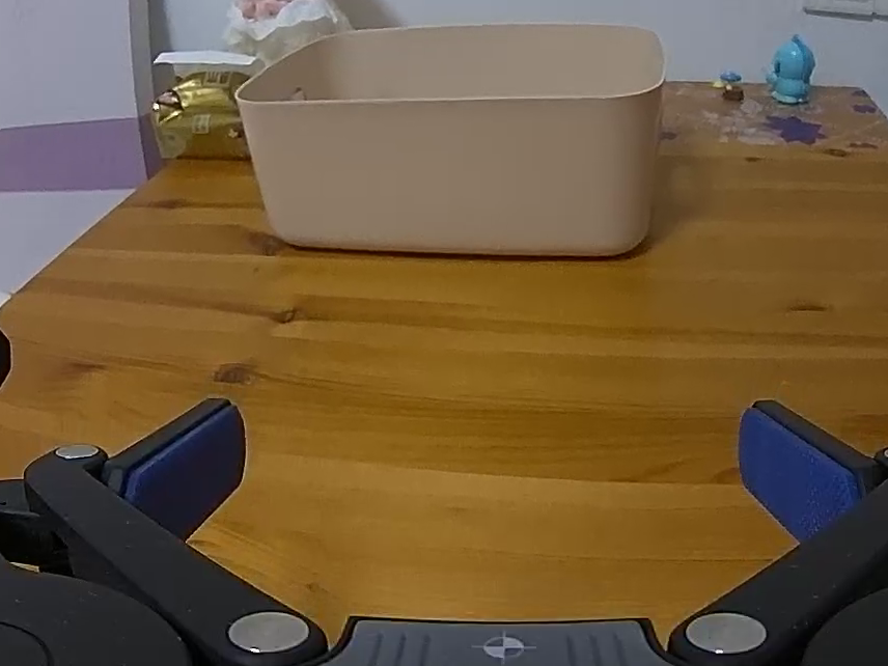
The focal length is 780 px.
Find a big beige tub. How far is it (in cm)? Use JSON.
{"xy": [458, 139], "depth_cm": 48.1}
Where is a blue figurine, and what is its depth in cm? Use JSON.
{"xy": [793, 63], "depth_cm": 77.3}
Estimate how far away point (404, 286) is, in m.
0.513
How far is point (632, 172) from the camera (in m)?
0.488
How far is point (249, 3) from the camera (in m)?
0.796
